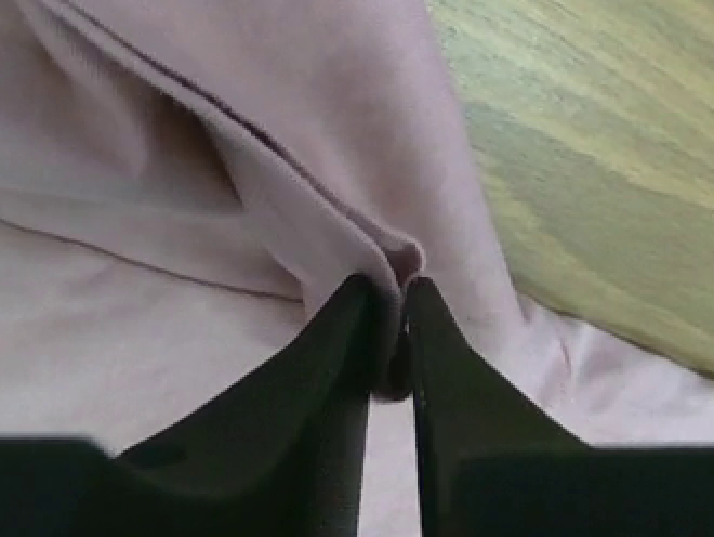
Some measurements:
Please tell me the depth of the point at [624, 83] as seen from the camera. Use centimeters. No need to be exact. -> 20 centimeters
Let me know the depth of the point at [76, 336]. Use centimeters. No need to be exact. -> 17 centimeters
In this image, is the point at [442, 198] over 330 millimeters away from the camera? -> no
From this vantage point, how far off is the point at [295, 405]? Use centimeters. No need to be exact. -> 9 centimeters
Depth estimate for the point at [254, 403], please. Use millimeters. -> 91 millimeters
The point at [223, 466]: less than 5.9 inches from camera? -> yes
